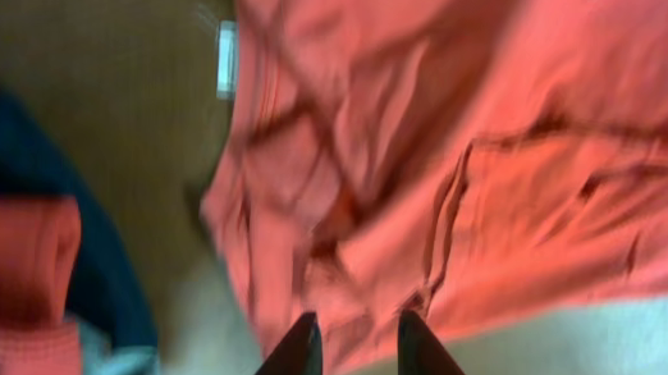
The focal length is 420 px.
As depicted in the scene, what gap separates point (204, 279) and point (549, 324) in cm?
24.3

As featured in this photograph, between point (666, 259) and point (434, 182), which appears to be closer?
point (434, 182)

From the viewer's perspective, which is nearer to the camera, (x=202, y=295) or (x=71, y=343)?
(x=71, y=343)

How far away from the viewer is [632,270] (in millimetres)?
262

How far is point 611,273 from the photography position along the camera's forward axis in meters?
0.264

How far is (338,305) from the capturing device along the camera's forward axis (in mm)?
258

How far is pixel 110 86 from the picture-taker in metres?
0.233

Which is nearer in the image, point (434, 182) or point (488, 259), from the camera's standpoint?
point (434, 182)

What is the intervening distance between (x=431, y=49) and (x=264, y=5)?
3.45 inches

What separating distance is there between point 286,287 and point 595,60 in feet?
0.751

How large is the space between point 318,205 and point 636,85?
8.08 inches

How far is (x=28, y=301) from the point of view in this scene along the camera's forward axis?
17.9 cm

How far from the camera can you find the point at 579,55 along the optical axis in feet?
0.760

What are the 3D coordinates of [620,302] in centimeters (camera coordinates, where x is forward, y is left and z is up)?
(29.1, -21.1, -8.5)

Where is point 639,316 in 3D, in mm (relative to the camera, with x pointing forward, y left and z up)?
(295, -230, -97)

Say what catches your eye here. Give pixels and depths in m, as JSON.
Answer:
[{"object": "rumpled shirt", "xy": [529, 145], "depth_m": 0.227}]

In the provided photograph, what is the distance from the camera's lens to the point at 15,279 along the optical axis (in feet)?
0.586

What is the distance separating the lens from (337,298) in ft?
0.838
